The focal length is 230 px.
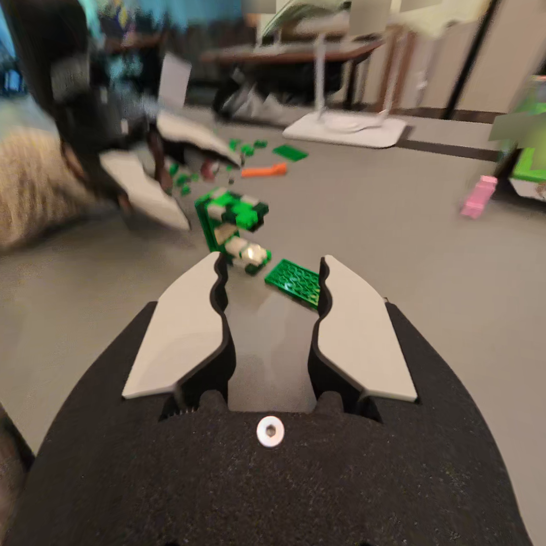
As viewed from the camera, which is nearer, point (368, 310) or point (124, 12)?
point (368, 310)

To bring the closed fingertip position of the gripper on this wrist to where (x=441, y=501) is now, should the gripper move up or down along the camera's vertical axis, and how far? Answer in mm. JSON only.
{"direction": "down", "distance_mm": 50}

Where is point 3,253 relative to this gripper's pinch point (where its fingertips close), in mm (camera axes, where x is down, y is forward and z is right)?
(-13, 125, -316)

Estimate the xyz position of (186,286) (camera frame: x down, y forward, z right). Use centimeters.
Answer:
(0.6, 9.8, -3.7)

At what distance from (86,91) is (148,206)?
126 mm

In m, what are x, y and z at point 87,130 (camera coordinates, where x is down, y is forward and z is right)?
(-0.124, 0.200, -0.162)

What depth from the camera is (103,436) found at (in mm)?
52

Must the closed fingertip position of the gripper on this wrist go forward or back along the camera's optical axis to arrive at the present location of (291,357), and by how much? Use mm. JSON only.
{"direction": "forward", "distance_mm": 27}

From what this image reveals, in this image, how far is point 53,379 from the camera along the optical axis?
0.167 metres

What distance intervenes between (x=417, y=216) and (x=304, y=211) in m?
0.134

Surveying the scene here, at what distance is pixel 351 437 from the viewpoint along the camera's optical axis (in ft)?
0.158

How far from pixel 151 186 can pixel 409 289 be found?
247 millimetres

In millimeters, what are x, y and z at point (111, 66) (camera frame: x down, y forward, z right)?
(-2800, 3100, -2180)

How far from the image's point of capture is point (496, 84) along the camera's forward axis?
8.357ft

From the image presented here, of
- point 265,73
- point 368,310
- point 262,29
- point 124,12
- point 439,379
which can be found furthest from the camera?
point 124,12

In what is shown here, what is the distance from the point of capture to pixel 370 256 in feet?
0.774

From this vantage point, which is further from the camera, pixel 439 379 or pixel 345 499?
pixel 439 379

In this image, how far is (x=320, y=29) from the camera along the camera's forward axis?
382 millimetres

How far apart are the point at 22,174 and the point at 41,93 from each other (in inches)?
3.92

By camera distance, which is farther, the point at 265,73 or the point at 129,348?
the point at 265,73

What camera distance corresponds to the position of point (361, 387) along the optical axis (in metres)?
0.062

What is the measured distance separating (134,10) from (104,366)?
6589 mm

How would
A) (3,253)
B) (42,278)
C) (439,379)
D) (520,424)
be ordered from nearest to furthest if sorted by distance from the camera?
1. (439,379)
2. (520,424)
3. (42,278)
4. (3,253)

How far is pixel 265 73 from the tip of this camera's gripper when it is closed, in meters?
2.114

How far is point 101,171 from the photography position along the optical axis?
0.642 feet

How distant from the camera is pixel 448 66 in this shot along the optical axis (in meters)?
2.639

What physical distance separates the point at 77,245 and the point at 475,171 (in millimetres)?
550
